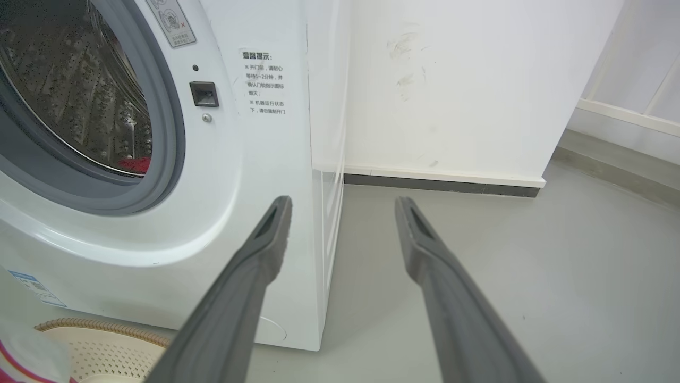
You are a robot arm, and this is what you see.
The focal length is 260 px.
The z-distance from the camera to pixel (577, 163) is 42.7 in.
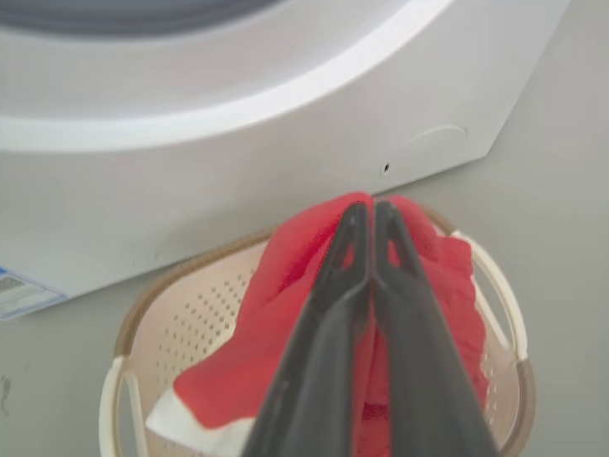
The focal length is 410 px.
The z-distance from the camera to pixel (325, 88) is 12.6 in.
